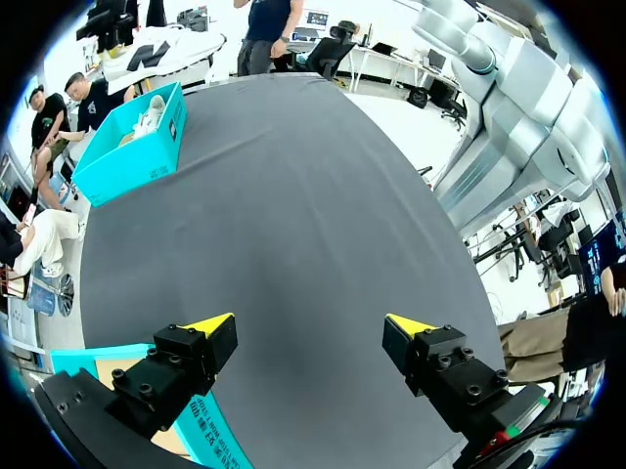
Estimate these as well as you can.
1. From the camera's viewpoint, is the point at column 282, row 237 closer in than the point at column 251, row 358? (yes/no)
no
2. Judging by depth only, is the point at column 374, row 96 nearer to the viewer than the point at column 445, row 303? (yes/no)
no
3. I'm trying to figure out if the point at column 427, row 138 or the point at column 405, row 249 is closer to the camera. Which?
That would be the point at column 405, row 249.
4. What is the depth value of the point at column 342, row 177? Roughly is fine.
The camera is 0.48m from the point at column 342, row 177.
